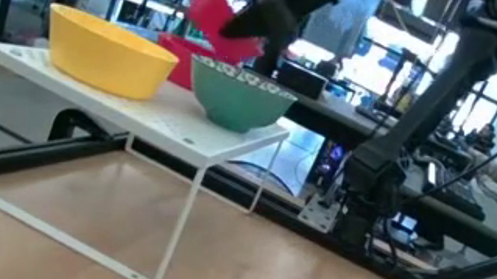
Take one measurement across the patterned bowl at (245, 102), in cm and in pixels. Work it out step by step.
Real size ≈ 9.6 cm
Edge pixels: (192, 84), (282, 114)
Apparent size = √((282 - 192)² + (114 - 84)²) = 95 px
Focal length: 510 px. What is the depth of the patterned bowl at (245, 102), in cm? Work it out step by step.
Depth = focal length · real size / apparent size = 510 · 9.6 / 95 = 51.5 cm
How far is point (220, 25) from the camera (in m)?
0.603
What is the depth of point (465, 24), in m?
0.709
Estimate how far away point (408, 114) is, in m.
0.745
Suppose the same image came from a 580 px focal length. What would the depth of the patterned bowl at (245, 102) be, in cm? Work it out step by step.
Depth = focal length · real size / apparent size = 580 · 9.6 / 95 = 58.6 cm
